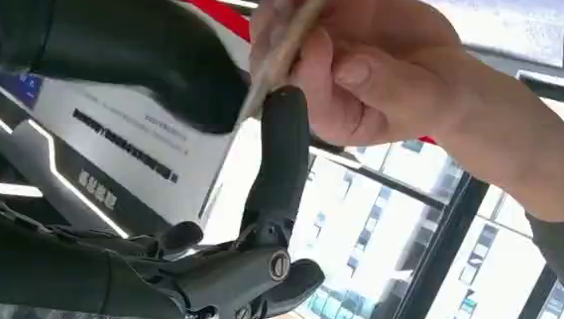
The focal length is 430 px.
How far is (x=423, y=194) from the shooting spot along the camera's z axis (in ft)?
11.05

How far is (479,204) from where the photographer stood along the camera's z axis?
307.7 cm

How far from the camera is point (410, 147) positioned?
135.67 inches

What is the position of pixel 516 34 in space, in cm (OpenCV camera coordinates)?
(133.3, -71.6, 253.6)

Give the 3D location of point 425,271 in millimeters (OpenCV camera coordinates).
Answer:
(1010, 798, 3115)

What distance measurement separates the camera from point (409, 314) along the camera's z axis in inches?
123.67

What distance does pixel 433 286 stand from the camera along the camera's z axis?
122.06 inches

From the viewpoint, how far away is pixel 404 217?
3417mm

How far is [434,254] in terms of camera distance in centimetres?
309.8

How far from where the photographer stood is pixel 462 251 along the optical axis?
316.3 centimetres

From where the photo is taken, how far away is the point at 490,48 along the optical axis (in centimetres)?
291.5
